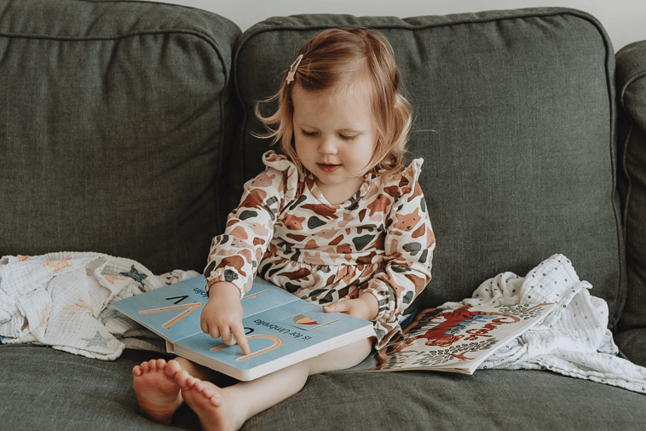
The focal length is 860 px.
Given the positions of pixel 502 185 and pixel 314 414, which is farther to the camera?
pixel 502 185

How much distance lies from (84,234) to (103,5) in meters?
0.46

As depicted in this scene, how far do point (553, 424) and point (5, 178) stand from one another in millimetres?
1020

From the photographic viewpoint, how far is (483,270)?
5.13 ft

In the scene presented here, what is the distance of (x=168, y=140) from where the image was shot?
1552 millimetres

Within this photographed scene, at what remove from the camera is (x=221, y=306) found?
4.33 feet

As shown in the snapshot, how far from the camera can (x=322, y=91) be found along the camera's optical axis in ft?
4.54

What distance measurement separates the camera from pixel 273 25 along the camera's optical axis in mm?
1613

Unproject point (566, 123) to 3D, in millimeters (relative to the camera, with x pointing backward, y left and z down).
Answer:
(-1562, -433, -166)

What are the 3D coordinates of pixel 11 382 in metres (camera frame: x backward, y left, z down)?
(-1.25, 0.46, 0.24)

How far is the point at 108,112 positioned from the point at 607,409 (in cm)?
96

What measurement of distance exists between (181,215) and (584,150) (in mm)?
741

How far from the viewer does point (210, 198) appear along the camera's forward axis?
5.25 ft

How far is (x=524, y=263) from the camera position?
1.57 meters

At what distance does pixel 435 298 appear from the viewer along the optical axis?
1.58 m

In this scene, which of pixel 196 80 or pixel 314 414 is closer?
pixel 314 414

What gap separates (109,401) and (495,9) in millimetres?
1118

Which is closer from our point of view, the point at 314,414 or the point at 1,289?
the point at 314,414

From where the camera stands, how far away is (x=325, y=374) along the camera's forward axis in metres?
1.36

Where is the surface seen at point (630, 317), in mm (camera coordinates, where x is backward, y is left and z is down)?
(-1649, -570, 188)

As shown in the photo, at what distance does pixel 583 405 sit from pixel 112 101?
0.94m
